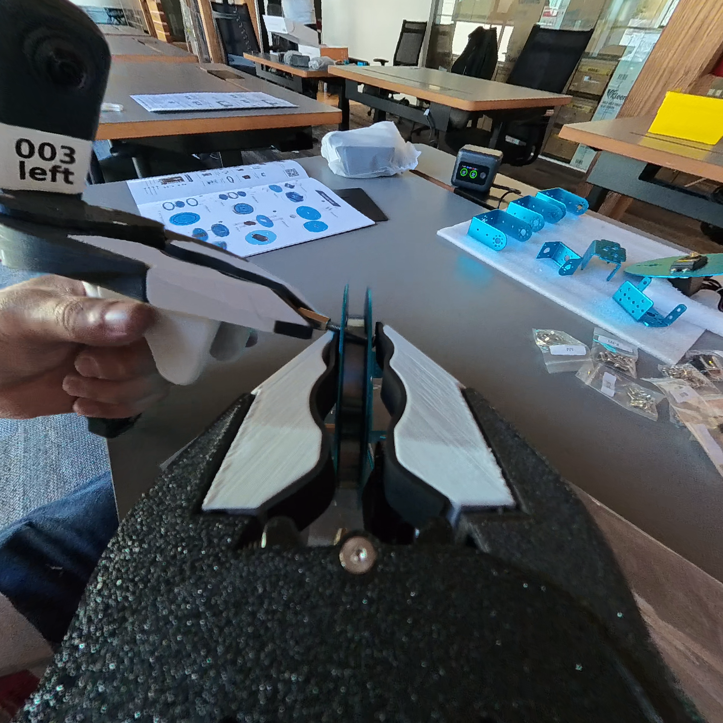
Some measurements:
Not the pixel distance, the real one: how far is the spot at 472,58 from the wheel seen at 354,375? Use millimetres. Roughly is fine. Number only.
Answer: 4536
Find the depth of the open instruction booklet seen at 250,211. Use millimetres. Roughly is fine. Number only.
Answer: 454
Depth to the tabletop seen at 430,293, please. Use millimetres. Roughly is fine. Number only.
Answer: 350
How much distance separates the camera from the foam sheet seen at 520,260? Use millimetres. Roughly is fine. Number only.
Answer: 405
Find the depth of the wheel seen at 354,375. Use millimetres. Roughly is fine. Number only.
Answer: 123
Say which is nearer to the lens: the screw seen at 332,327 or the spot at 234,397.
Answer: screw seen at 332,327
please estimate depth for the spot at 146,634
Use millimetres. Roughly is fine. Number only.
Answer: 43
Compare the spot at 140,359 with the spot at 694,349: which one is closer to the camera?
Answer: spot at 140,359
